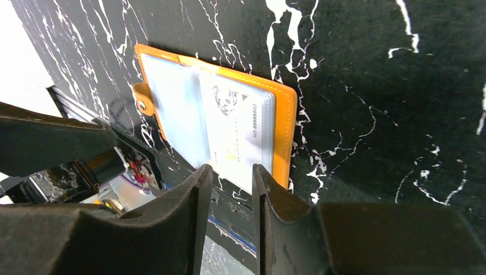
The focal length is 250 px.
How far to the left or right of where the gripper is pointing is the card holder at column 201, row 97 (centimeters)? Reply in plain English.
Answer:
Maybe 2.2 centimetres to the left.
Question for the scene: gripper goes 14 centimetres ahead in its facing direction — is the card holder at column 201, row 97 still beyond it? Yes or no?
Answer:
No
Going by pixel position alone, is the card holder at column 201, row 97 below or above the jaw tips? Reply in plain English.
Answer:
In the image, the card holder at column 201, row 97 is above the jaw tips.
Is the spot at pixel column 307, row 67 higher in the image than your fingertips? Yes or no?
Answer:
Yes.
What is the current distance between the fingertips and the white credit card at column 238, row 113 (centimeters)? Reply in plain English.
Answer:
About 3.9 centimetres from the white credit card at column 238, row 113.
